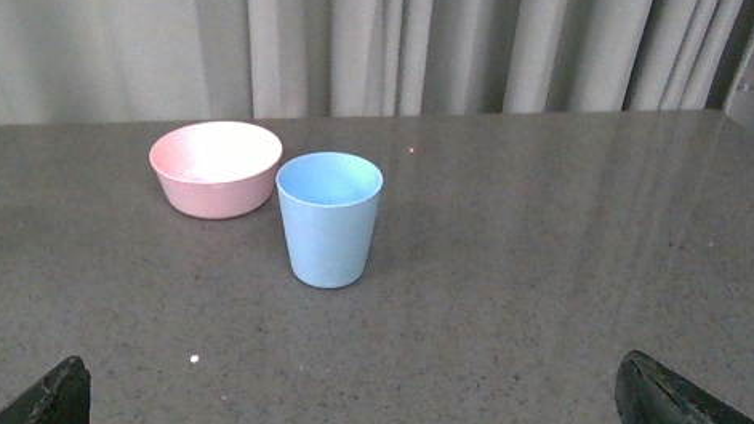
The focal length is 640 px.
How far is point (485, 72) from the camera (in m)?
0.759
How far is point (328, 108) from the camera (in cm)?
77.1
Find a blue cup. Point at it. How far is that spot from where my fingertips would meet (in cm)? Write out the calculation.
Where the fingertips would meet: at (348, 371), depth ≈ 10.0 cm
Blue cup: at (327, 189), depth ≈ 50.1 cm
Ahead = object depth - fingertip depth = 50.1 - 10.0 = 40.1 cm
Right of the fingertips ≈ 1.5 cm
Down from the fingertips ≈ -5.3 cm
Total distance = √(ahead² + right² + down²) = √(40.1² + 1.5² + (-5.3)²) = 40.5 cm
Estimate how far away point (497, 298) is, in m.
0.473
